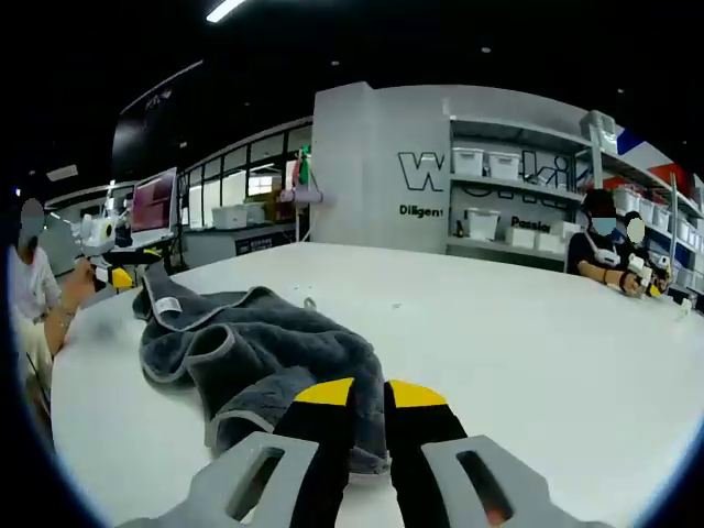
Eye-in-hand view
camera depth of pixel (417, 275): 0.64 metres
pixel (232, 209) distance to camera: 2.06 metres
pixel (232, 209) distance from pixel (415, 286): 2.23 metres
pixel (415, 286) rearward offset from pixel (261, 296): 0.13 metres
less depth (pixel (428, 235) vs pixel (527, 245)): pixel (527, 245)
